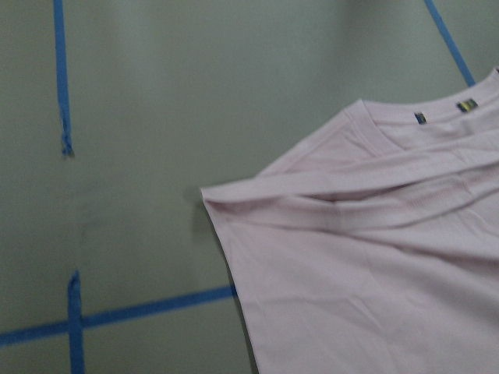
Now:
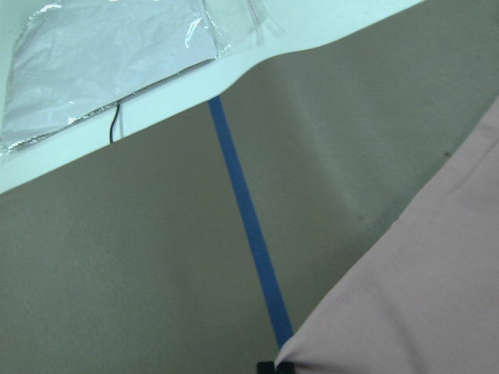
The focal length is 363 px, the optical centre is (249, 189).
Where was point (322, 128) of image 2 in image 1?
out of view
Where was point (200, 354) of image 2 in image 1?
[10, 92]
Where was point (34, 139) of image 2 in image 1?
out of view
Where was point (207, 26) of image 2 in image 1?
out of view
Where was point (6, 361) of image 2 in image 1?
out of view
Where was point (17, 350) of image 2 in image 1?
out of view
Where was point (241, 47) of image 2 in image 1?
out of view
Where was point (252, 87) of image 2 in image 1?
out of view
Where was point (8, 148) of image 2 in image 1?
out of view
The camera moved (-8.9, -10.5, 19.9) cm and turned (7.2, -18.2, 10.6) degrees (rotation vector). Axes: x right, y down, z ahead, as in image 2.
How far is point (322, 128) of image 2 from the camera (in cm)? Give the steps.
Match in image 1: out of view, so can't triangulate
Depth by eye ≈ 24.0 cm
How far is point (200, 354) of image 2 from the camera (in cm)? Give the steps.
Match in image 1: (10, 92)
Lens distortion: small
With the camera's turn undone = (10, 92) rotated by (-7.2, 18.2, -10.6) degrees = (146, 178)
Shift in y = 178 − 354 = -176 px
Pixels from centre = 178 − 189 = -11 px
Depth = (focal length × move down − pixels from centre × move ahead) / shift = (363 × (-10.5) − (-11) × 19.9) / (-176) = (-3811.5 − (-218.9)) / (-176) = -3592.6 / (-176) = 20.4 cm
